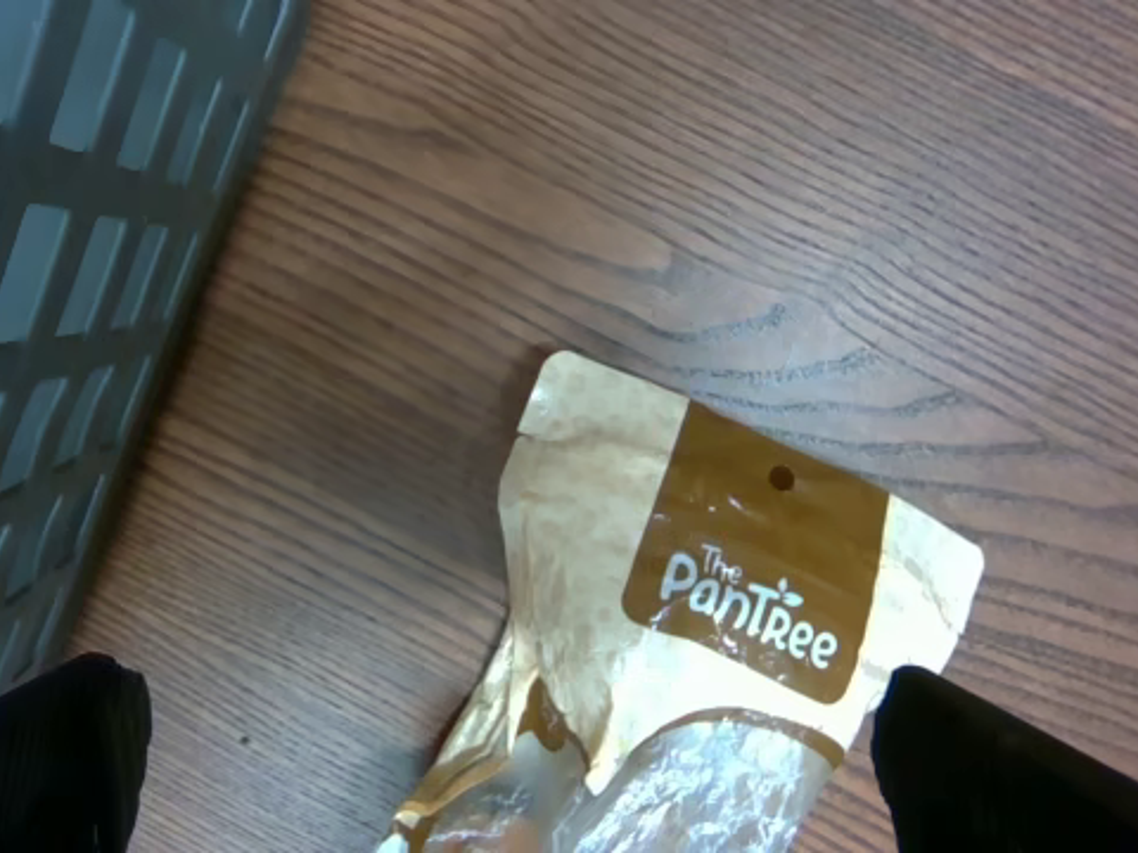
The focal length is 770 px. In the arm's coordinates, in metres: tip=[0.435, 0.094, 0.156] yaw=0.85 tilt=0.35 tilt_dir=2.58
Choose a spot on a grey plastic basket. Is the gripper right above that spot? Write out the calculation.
Grey plastic basket: at (3, 143)
Going straight down, the gripper lands at: (524, 496)
Offset right in the image ~ -0.074 m
Offset up in the image ~ 0.072 m
Image right, in the arm's axes = (cos(yaw), sin(yaw)) = (cos(0.85), sin(0.85)) = (0.660, 0.751)
Image up, in the arm's axes = (-sin(yaw), cos(yaw)) = (-0.751, 0.660)
Move = offset right * image right + offset up * image up = -0.074 * (0.660, 0.751) + 0.072 * (-0.751, 0.660) = (-0.103, -0.008) m
Target = tip + move = (0.435, 0.094) + (-0.103, -0.008) = (0.332, 0.086) m
Distance to move = sqrt((-0.103)**2 + (-0.008)**2) = 0.103 m
Lined up (within 0.02 m)? 0.103 >= 0.02, so no
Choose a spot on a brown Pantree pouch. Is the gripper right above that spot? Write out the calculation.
Brown Pantree pouch: at (733, 581)
Going straight down, the gripper lands at: (524, 496)
Offset right in the image ~ 0.058 m
Offset up in the image ~ -0.021 m
Image right, in the arm's axes = (cos(yaw), sin(yaw)) = (cos(0.85), sin(0.85)) = (0.660, 0.751)
Image up, in the arm's axes = (-sin(yaw), cos(yaw)) = (-0.751, 0.660)
Move = offset right * image right + offset up * image up = 0.058 * (0.660, 0.751) + (-0.021) * (-0.751, 0.660) = (0.054, 0.030) m
Target = tip + move = (0.435, 0.094) + (0.054, 0.030) = (0.489, 0.124) m
Distance to move = sqrt(0.054**2 + 0.030**2) = 0.062 m
Lined up (within 0.02 m)? 0.062 >= 0.02, so no
